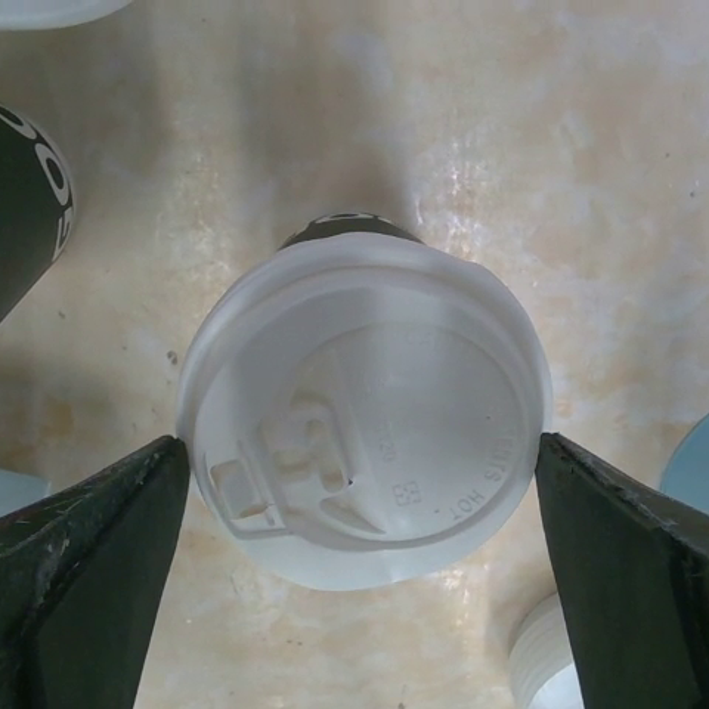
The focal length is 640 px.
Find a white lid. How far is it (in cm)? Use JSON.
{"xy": [367, 384], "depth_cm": 13.6}
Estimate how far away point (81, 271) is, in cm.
24.0
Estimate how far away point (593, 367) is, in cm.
27.5
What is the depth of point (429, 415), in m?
0.139
